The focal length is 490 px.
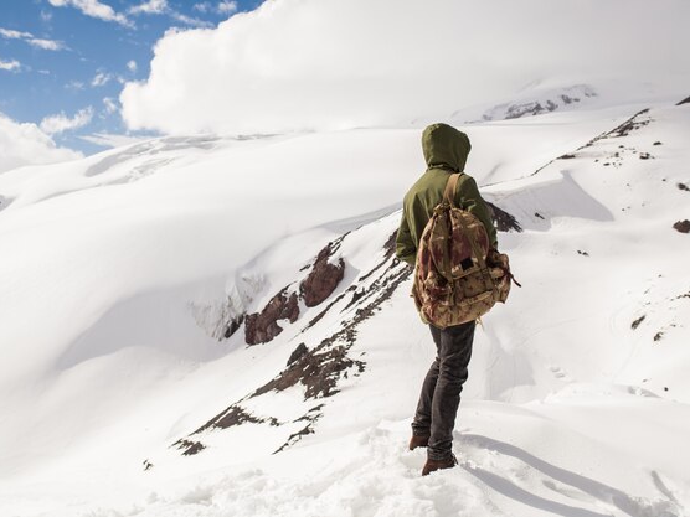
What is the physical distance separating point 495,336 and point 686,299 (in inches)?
292

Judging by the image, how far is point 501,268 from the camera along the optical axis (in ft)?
13.7

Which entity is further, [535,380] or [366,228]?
[366,228]

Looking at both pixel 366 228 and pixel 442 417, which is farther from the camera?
pixel 366 228

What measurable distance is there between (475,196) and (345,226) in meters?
48.5

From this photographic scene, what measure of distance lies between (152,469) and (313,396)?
6678 millimetres

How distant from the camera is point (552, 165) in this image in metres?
42.1

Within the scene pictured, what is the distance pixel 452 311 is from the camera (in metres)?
4.06

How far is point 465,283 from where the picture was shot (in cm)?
407

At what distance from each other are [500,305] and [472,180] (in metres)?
17.7

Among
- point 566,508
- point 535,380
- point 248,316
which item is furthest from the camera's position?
point 248,316

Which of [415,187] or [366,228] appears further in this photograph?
[366,228]

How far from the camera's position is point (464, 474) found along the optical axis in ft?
13.8

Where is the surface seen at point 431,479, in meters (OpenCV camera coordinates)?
(0.71, 1.82, 4.04)

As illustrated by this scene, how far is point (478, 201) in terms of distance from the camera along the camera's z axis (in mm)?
4125

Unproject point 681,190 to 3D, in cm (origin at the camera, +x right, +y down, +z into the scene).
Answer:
(2422, -491, 3512)

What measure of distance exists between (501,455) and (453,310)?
5.83ft

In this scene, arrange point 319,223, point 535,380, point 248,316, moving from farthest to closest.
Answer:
point 319,223
point 248,316
point 535,380

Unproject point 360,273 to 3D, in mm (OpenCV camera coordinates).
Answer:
(1146, 1094, 36031)

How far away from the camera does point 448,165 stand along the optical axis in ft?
14.6

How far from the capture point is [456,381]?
4.33 meters

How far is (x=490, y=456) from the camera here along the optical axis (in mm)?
4766

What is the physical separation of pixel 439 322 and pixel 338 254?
35638mm
